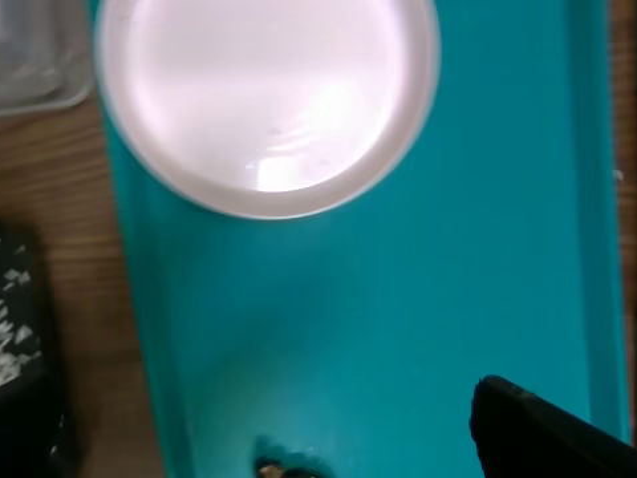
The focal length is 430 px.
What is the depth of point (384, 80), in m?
0.260
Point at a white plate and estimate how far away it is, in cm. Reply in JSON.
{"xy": [271, 92], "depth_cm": 25.7}
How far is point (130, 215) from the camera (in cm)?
24.9
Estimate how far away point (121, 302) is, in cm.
26.4
